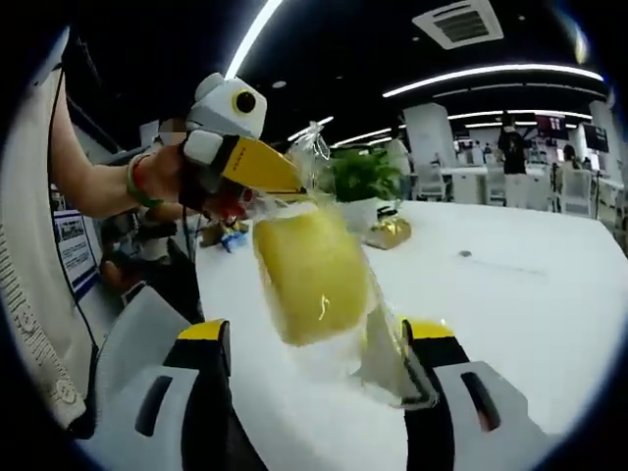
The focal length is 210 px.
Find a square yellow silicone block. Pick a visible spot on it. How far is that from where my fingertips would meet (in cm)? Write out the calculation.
Where the fingertips would meet: at (332, 317), depth: about 12.8 cm
Square yellow silicone block: at (315, 270), depth: about 9.5 cm
Ahead = object depth - fingertip depth = 9.5 - 12.8 = -3.3 cm
Right of the fingertips: about -1.1 cm
Down from the fingertips: about -3.8 cm
Distance = sqrt(ahead^2 + right^2 + down^2) = sqrt((-3.3)^2 + (-1.1)^2 + (-3.8)^2) = 5.2 cm
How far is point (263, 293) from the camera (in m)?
0.512
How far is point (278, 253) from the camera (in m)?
0.100
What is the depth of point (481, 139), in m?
3.640
